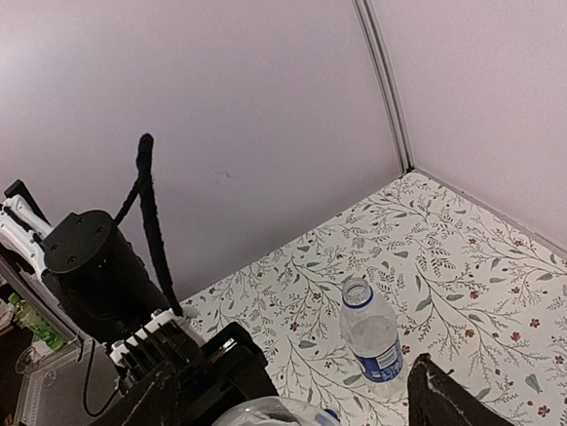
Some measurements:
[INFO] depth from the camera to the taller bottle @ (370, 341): 0.32 metres
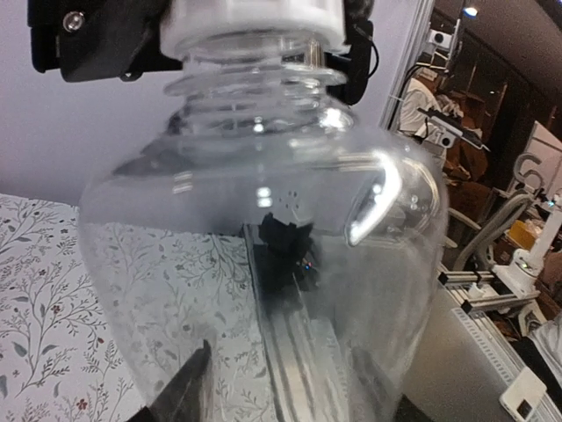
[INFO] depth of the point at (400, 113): 0.68 metres
